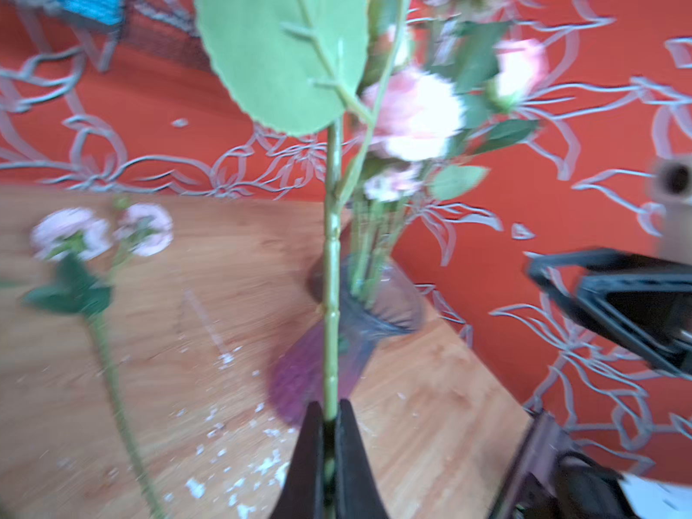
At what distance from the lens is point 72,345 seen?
314mm

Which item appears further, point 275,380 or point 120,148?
point 120,148

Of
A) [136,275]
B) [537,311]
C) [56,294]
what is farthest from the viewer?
[537,311]

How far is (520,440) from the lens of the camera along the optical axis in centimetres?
59.4

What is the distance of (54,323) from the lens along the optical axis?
31.9 centimetres

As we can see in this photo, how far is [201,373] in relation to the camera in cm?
36.9

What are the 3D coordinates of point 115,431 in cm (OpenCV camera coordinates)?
(-23.8, 16.6, 28.6)

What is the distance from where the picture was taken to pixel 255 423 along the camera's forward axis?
36.3 cm

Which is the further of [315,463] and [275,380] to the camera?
[275,380]

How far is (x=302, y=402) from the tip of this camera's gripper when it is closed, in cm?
28.2

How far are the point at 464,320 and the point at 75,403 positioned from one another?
804 millimetres

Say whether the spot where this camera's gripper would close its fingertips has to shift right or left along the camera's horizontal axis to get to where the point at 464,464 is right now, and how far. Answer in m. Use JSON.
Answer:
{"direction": "right", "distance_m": 0.194}

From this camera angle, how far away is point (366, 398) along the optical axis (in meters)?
0.476

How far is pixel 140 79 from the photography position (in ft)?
1.444

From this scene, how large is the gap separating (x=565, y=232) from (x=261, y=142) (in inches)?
27.28

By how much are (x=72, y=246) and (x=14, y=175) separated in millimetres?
196

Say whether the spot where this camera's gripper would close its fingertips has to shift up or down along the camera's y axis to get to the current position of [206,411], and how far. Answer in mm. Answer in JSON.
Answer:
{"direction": "down", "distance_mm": 123}

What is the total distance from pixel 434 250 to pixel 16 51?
2.903ft

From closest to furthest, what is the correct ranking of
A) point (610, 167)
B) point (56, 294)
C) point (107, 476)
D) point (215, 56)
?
point (215, 56), point (107, 476), point (56, 294), point (610, 167)

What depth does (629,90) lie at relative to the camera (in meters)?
0.580

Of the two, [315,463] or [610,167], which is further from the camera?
[610,167]

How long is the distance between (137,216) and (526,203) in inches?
30.95

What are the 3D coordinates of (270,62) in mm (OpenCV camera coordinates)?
(-16, -39, 60)

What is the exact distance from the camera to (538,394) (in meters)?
0.722

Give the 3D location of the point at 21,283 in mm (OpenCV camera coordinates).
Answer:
(-398, 28, 327)

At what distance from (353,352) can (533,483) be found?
1.498ft

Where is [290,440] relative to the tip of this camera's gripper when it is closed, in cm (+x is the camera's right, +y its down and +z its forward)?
(-6.5, 16.7, 27.5)
